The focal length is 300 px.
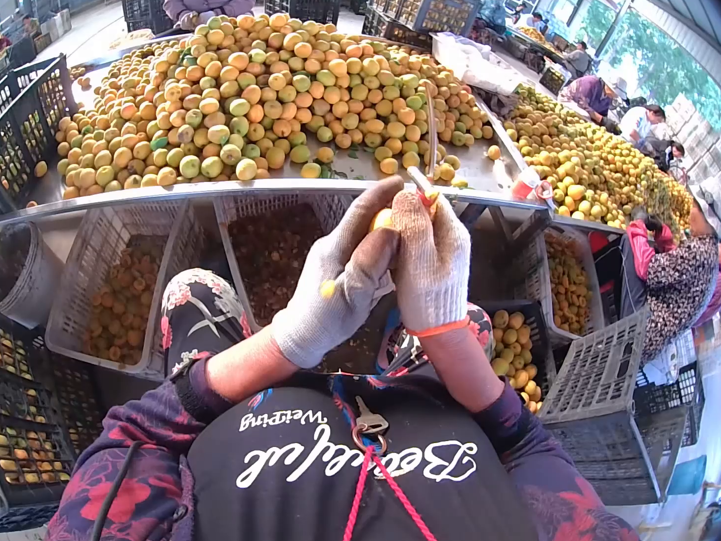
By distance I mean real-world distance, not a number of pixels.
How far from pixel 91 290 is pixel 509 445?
1.025 metres

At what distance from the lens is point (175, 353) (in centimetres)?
39.4

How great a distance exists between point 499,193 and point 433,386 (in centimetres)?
69.1

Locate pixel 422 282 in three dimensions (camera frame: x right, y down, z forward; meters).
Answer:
(0.044, 0.008, 0.215)

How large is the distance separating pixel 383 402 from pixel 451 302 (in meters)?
0.108

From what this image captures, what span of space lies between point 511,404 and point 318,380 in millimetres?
190

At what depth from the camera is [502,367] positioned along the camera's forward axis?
0.706m

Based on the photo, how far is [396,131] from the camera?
71.3 centimetres

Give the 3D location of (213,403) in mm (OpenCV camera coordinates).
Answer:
(-122, 113, 216)

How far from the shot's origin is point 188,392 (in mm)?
219

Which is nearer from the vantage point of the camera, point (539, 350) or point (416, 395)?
point (416, 395)

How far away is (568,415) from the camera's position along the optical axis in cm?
51.1

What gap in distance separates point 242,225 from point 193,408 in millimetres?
826

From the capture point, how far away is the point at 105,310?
65.1cm

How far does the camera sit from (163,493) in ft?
0.424

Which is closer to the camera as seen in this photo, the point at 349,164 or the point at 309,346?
the point at 309,346

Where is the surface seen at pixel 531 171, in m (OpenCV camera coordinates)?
(0.462, -0.263, 0.685)

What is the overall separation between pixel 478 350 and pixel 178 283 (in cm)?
44.1

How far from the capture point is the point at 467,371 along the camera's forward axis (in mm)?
237

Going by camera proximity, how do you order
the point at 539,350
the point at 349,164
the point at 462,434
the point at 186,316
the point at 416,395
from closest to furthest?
1. the point at 462,434
2. the point at 416,395
3. the point at 186,316
4. the point at 349,164
5. the point at 539,350

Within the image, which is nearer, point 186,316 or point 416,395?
point 416,395

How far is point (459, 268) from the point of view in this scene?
8.79 inches

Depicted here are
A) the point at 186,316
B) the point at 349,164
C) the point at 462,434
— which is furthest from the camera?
the point at 349,164
